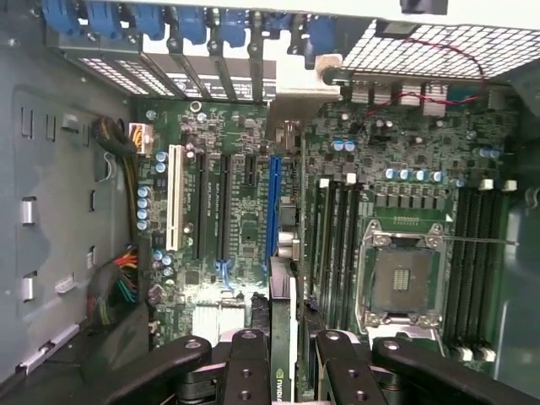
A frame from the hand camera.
Seen from the camera, pixel column 270, row 249 lies at a depth of 10.9 inches.
Measured in 3D, the distance from the gpu located at column 282, row 312 to pixel column 359, row 71 is 7.3 inches.
Measured in 3D, the distance from pixel column 270, row 249 to pixel column 282, row 193 is 1.9 inches.
The distance between the lens and the gpu located at column 282, row 312 is 5.2 inches.
Pixel column 282, row 193 has a depth from the camera of 11.2 inches.
